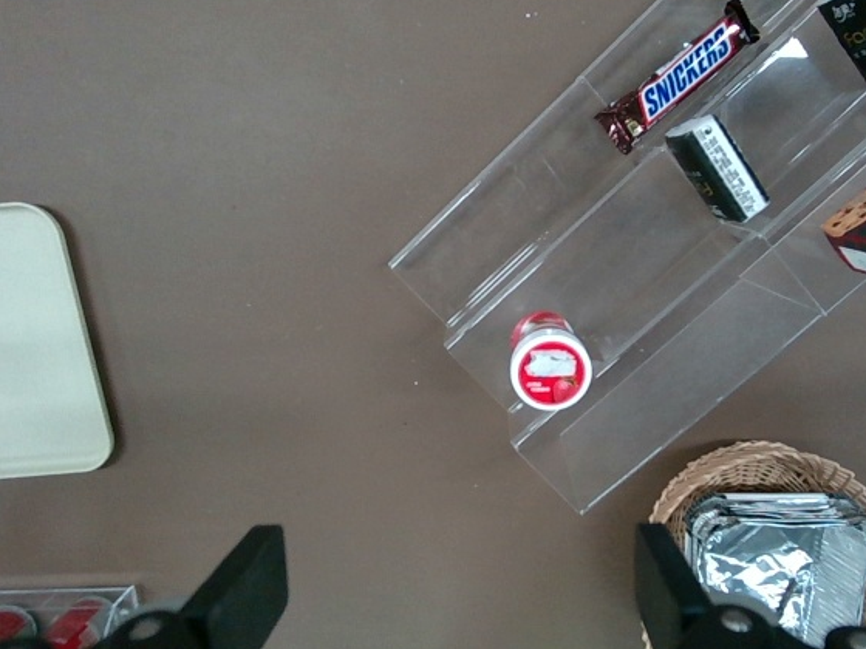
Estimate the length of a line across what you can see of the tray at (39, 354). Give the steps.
Physical span ≈ 25.4 cm
Edges: (57, 221), (57, 475)
Span in pixels = 475 - 221 = 254 px
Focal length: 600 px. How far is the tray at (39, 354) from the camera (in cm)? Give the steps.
Distance = focal length · physical span / span in pixels = 600 · 25.4 / 254 = 60.0 cm
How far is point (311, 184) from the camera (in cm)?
53.8
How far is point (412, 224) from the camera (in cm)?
54.6
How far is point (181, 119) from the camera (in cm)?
52.5
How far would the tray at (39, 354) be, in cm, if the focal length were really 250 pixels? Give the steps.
Distance = focal length · physical span / span in pixels = 250 · 25.4 / 254 = 25.0 cm
